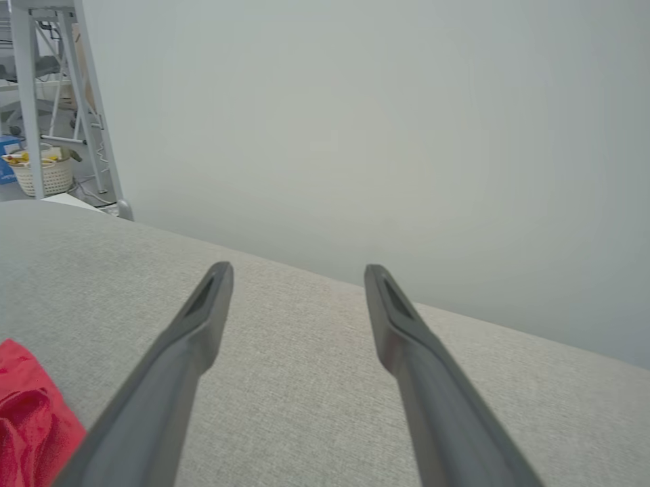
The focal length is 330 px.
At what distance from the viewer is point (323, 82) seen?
20.39 inches

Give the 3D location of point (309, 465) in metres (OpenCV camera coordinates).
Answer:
(-0.011, 0.152, 0.226)

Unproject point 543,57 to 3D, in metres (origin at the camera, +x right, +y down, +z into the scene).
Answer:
(0.262, -0.224, 0.420)

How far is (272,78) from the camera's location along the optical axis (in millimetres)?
543

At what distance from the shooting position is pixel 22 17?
34.24 inches

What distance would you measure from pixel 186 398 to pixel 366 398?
0.241 m

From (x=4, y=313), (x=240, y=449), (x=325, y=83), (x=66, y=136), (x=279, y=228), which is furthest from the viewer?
(x=66, y=136)

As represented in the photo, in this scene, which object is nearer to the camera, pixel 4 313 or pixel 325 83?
pixel 4 313

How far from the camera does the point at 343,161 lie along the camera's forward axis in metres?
0.563

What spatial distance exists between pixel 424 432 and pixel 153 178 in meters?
0.834

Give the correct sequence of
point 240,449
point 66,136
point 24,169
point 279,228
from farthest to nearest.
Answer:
point 66,136
point 24,169
point 279,228
point 240,449

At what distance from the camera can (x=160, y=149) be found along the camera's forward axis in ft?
2.310

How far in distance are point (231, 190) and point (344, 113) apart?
289mm

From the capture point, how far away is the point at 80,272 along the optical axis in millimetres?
365

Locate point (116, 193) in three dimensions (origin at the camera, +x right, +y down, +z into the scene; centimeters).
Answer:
(-55.8, -13.6, 83.0)

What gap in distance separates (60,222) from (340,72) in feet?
1.620

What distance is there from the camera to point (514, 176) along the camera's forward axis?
0.490 metres

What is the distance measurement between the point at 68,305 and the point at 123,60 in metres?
0.566

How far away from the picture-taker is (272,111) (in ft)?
1.866

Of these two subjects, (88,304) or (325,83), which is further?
(325,83)

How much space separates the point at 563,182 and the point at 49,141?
9.154ft

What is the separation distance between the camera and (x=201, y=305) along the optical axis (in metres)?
0.085

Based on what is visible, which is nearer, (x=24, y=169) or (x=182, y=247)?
(x=182, y=247)
